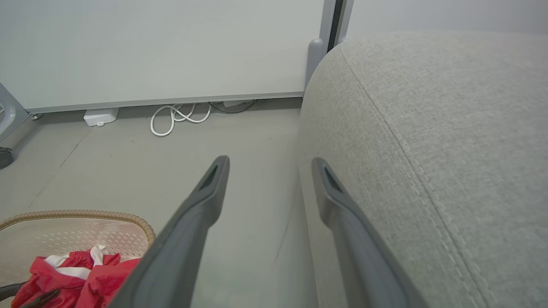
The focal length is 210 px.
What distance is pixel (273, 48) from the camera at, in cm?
approx. 56.9 centimeters
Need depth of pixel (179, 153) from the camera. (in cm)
approx. 60.3 centimeters
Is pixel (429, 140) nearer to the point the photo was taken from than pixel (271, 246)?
yes
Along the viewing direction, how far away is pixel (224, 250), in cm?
approx. 42.2 centimeters
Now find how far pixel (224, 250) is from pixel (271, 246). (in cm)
approx. 9.6 centimeters
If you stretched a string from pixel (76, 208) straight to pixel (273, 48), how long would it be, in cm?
approx. 63.9 centimeters
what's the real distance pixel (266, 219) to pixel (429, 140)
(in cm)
approx. 38.0 centimeters
